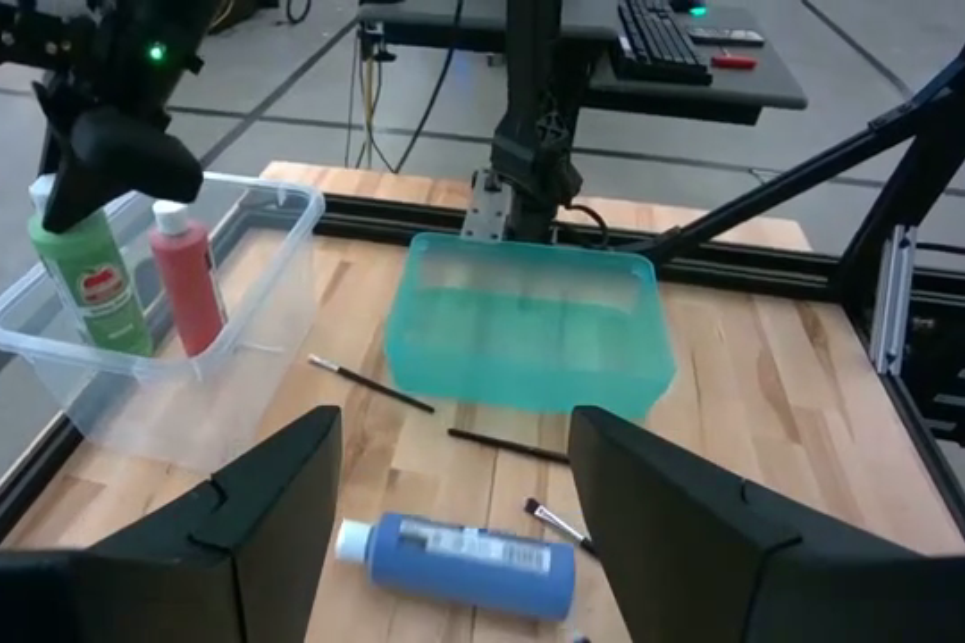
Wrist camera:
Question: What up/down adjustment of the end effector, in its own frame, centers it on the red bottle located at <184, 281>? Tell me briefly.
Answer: Shift 7.6 centimeters down.

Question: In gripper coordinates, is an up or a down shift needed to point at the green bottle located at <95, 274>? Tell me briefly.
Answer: Move the gripper down.

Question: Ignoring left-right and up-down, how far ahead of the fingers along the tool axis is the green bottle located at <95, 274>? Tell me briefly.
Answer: Approx. 30.1 centimeters.

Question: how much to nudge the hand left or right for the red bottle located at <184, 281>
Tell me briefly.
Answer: That's 20.2 centimeters to the left.

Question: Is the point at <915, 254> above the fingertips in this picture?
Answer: Yes.

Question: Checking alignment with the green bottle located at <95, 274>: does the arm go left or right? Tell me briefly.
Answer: Left for the green bottle located at <95, 274>.

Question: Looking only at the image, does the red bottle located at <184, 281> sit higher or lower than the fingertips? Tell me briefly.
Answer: In the image, the red bottle located at <184, 281> appears higher than the fingertips.

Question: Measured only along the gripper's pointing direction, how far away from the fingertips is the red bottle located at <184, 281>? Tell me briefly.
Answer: 38.2 centimeters forward.

